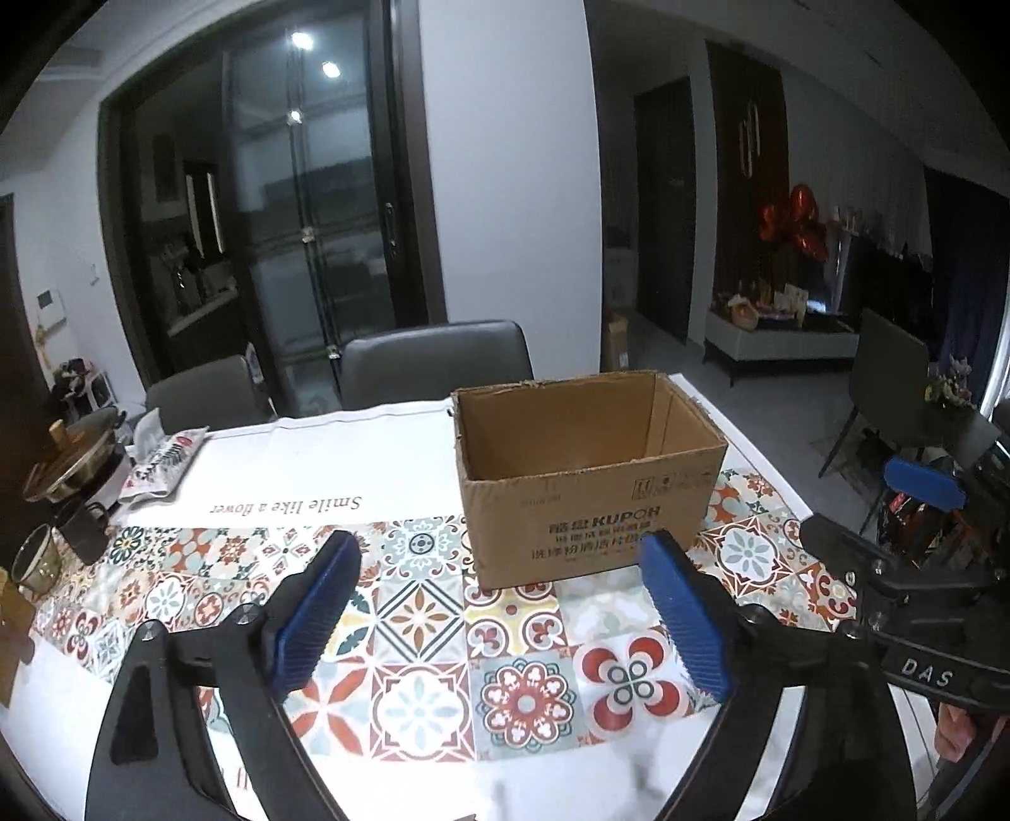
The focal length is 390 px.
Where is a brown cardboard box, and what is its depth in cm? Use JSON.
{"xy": [576, 508], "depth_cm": 30.8}
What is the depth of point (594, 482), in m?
0.292
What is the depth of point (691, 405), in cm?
35.5
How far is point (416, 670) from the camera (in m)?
0.297
